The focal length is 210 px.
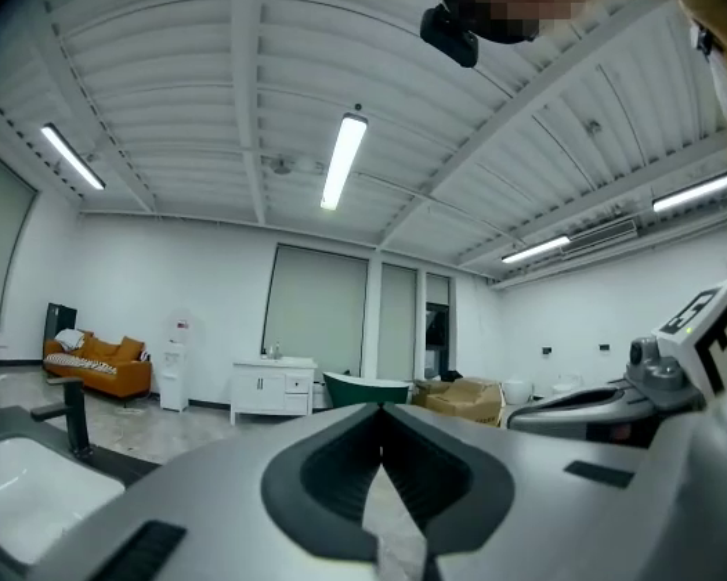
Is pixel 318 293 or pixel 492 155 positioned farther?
pixel 318 293

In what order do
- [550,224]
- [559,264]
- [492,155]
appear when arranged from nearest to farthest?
[492,155]
[550,224]
[559,264]

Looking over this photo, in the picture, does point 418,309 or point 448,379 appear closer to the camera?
point 448,379

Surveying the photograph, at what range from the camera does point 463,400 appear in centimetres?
204.3

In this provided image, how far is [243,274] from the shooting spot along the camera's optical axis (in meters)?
2.811

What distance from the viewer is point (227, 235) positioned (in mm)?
2828

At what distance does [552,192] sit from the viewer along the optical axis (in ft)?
5.910

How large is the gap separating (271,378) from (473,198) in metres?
3.218

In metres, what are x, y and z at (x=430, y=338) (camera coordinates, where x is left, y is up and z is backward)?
(-1.285, -0.914, -3.805)

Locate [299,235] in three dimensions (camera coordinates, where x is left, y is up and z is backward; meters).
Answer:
(1.018, 0.868, -3.212)

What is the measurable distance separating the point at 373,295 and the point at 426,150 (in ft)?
7.354

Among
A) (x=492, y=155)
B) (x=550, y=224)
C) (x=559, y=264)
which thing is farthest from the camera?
(x=559, y=264)

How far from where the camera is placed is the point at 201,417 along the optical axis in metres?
1.909

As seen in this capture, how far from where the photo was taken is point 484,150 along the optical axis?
1.412 m

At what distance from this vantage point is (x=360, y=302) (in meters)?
3.404

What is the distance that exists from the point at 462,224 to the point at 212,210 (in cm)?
363.6

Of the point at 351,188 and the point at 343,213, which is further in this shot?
the point at 343,213

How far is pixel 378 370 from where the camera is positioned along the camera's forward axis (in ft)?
10.606

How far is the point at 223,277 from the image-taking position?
2.700 m

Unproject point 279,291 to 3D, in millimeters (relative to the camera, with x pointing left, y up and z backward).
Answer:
(1243, -3, -3008)

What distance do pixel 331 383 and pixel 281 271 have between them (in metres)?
1.791

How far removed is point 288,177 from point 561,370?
17.002 feet

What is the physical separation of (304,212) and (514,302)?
447.2cm
